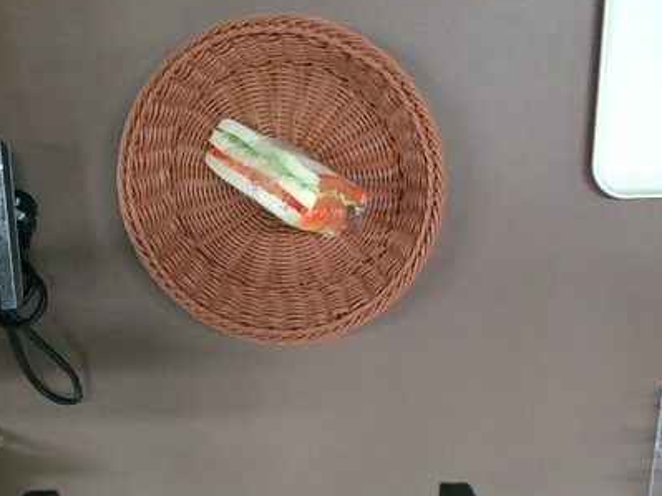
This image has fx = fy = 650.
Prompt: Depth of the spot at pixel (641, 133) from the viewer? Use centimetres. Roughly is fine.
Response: Roughly 61 centimetres

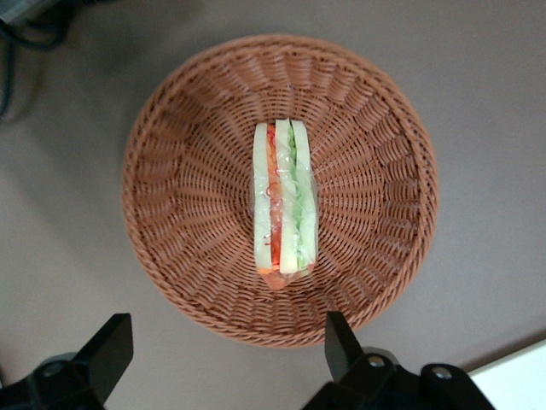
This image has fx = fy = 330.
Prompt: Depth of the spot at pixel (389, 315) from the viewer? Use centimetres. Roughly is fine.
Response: Roughly 38 centimetres

